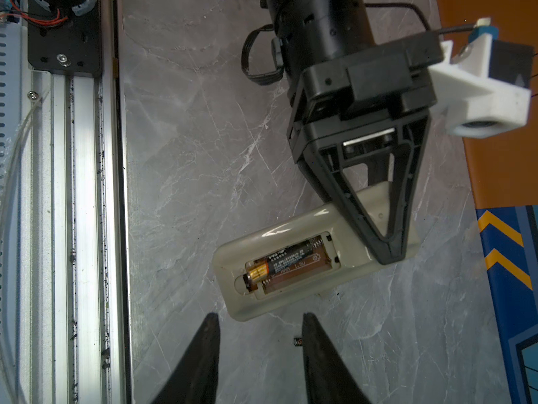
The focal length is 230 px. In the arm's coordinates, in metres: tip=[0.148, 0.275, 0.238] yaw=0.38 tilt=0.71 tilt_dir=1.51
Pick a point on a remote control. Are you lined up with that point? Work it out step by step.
Remote control: at (254, 241)
Spot straight below the gripper: (234, 295)
Offset right in the picture ≈ 0.010 m
Offset up in the picture ≈ 0.031 m
Picture right, in the arm's axes = (cos(yaw), sin(yaw)) = (cos(0.38), sin(0.38)) = (0.929, 0.371)
Picture up, in the arm's axes = (-sin(yaw), cos(yaw)) = (-0.371, 0.929)
Move = offset right * picture right + offset up * picture up = 0.010 * (0.929, 0.371) + 0.031 * (-0.371, 0.929) = (-0.002, 0.033) m
New position = tip + move = (0.148, 0.275) + (-0.002, 0.033) = (0.146, 0.308) m
Length of the move = sqrt((-0.002)^2 + 0.033^2) = 0.033 m
Lined up (within 0.02 m)? 0.033 >= 0.02, so no
